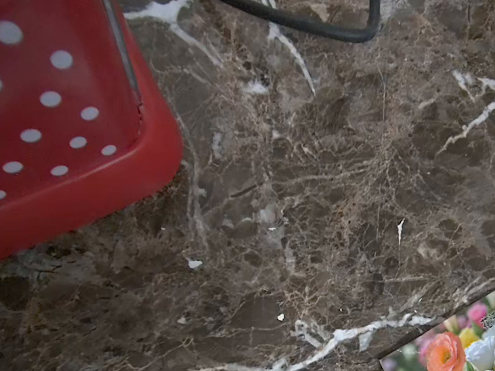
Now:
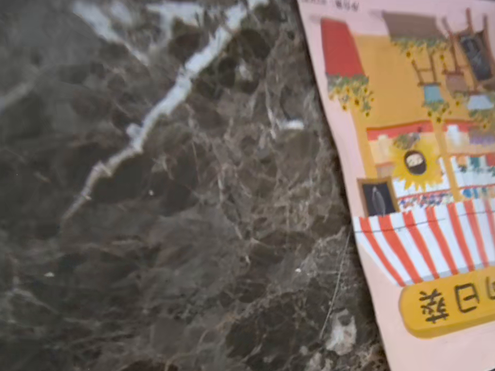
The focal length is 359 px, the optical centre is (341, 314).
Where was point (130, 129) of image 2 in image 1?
[463, 126]
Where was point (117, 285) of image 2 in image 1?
[448, 186]
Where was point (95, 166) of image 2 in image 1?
[449, 138]
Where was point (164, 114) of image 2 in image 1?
[476, 124]
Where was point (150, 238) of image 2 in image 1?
[462, 172]
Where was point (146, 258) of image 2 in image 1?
[459, 180]
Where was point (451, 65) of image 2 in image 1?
out of view
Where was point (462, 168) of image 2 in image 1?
out of view
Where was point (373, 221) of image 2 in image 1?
out of view
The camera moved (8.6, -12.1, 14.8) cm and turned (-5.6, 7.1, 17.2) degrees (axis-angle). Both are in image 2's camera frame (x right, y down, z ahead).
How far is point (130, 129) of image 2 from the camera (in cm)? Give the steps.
In image 1: (463, 126)
Lens distortion: small, but non-square pixels can throw off triangulation
Estimated depth: about 12.4 cm
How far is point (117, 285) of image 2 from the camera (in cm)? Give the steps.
In image 1: (448, 186)
Lens distortion: small, but non-square pixels can throw off triangulation
Estimated depth: about 11.5 cm
